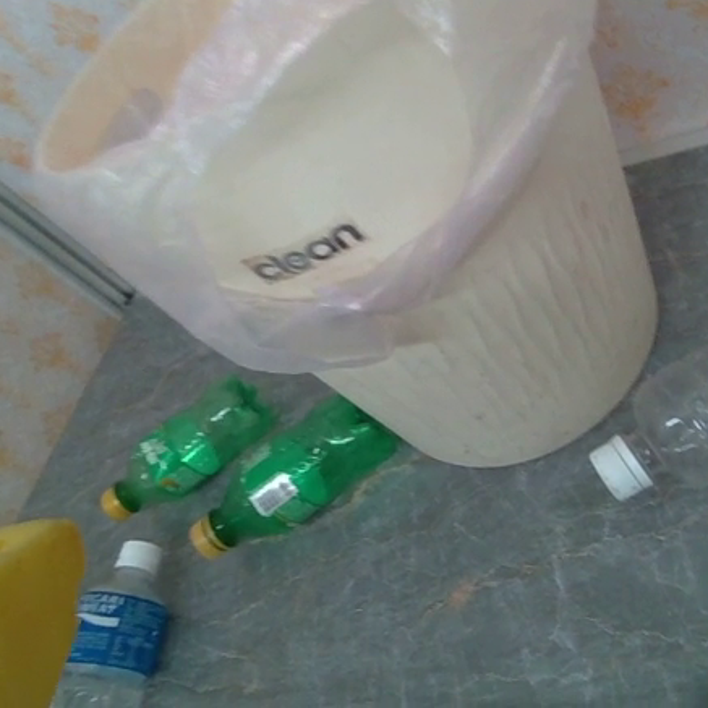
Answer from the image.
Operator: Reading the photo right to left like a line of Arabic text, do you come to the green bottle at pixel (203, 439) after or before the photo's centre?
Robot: After
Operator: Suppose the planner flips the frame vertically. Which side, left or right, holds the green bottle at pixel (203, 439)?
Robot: Left
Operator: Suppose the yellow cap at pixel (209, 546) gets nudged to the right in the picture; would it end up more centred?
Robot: Yes
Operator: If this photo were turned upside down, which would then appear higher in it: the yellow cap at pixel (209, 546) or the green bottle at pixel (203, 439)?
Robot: The yellow cap
